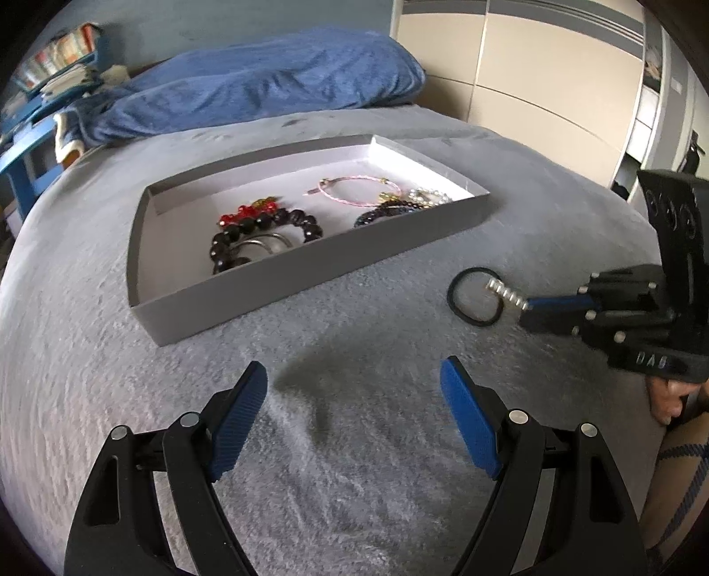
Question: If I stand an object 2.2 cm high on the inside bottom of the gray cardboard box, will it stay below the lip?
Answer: Yes

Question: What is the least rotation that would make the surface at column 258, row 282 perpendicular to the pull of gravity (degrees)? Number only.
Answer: 86

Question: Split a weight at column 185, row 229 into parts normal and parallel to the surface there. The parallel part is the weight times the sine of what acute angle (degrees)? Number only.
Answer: 1

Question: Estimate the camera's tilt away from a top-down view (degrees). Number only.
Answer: 45

